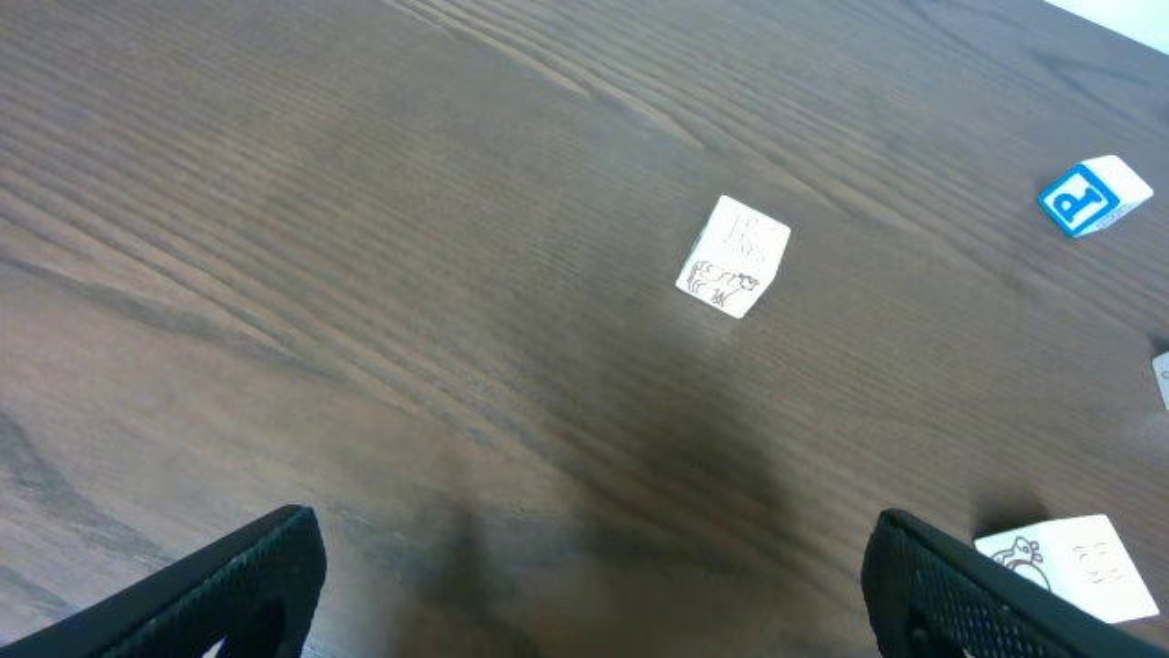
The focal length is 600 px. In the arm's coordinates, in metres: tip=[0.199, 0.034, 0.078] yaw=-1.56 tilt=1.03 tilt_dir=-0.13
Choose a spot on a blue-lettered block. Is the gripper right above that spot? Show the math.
Blue-lettered block: at (1102, 189)
Going straight down, the gripper lands at: (515, 607)
Error right in the picture ≈ 0.281 m
Error up in the picture ≈ 0.199 m
Picture right, in the arm's axes = (cos(yaw), sin(yaw)) = (cos(-1.56), sin(-1.56)) = (0.011, -1.000)
Picture up, in the arm's axes = (-sin(yaw), cos(yaw)) = (1.000, 0.011)
Move = error right * picture right + error up * picture up = 0.281 * (0.011, -1.000) + 0.199 * (1.000, 0.011) = (0.202, -0.279) m
Target = tip + move = (0.199, 0.034) + (0.202, -0.279) = (0.401, -0.245) m
Distance to move = sqrt(0.202^2 + (-0.279)^2) = 0.344 m
Lined up (within 0.02 m)? 0.344 >= 0.02, so no
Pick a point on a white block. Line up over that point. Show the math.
White block: at (733, 264)
Going straight down, the gripper lands at: (515, 607)
Error right in the picture ≈ 0.067 m
Error up in the picture ≈ 0.114 m
Picture right, in the arm's axes = (cos(yaw), sin(yaw)) = (cos(-1.56), sin(-1.56)) = (0.011, -1.000)
Picture up, in the arm's axes = (-sin(yaw), cos(yaw)) = (1.000, 0.011)
Move = error right * picture right + error up * picture up = 0.067 * (0.011, -1.000) + 0.114 * (1.000, 0.011) = (0.115, -0.066) m
Target = tip + move = (0.199, 0.034) + (0.115, -0.066) = (0.314, -0.032) m
Distance to move = sqrt(0.115^2 + (-0.066)^2) = 0.133 m
Lined up before moving (within 0.02 m)? 0.133 >= 0.02, so no
